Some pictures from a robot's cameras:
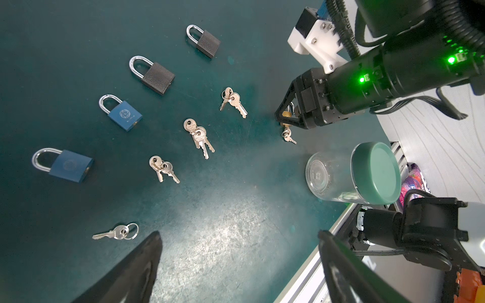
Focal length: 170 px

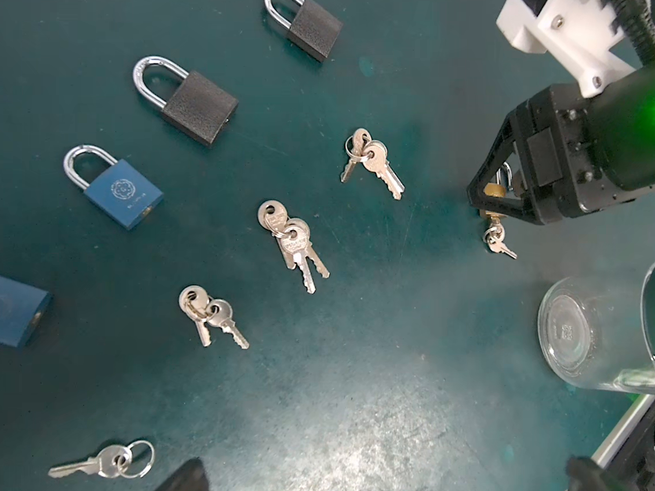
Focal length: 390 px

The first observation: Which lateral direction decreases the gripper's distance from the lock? left
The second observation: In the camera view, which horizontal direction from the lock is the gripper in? right
